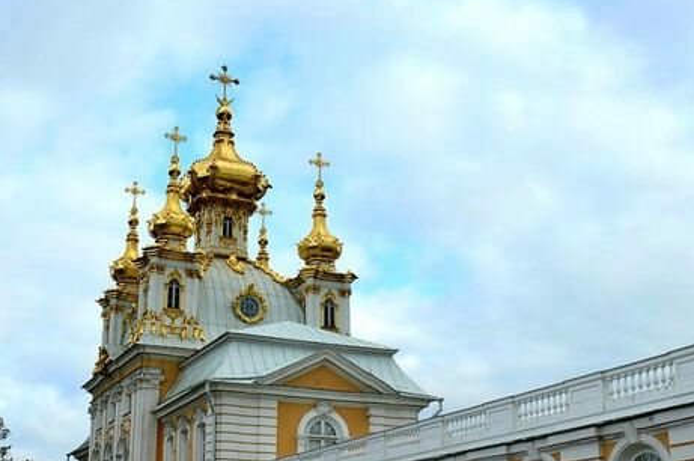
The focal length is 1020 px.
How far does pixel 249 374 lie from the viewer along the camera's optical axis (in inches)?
1422

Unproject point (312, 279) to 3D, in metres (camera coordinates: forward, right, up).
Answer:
(47.93, -1.65, -2.32)

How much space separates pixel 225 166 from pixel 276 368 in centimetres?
1738

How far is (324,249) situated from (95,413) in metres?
13.9

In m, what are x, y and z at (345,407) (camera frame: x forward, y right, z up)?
(37.20, -0.06, -6.52)

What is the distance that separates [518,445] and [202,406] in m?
17.6

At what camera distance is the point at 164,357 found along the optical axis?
41868 millimetres

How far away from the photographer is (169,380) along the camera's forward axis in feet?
138

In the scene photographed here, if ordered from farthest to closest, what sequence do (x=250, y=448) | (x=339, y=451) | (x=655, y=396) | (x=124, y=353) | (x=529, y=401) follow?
1. (x=124, y=353)
2. (x=250, y=448)
3. (x=339, y=451)
4. (x=529, y=401)
5. (x=655, y=396)

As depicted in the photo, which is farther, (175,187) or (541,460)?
(175,187)

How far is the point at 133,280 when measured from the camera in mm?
53606

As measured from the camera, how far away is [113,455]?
1754 inches

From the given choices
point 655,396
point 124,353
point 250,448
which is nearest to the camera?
point 655,396

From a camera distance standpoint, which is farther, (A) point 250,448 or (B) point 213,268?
(B) point 213,268

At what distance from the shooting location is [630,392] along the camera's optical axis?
1889 cm

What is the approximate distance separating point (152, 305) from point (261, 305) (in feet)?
19.7

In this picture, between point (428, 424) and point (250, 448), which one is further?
point (250, 448)

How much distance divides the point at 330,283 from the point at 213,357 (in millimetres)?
10801

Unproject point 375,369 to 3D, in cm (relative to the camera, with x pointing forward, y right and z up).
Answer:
(3902, 109, -537)

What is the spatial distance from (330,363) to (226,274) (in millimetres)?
11607

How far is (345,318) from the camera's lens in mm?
48328

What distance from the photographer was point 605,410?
19.2 metres

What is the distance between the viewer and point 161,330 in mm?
42169
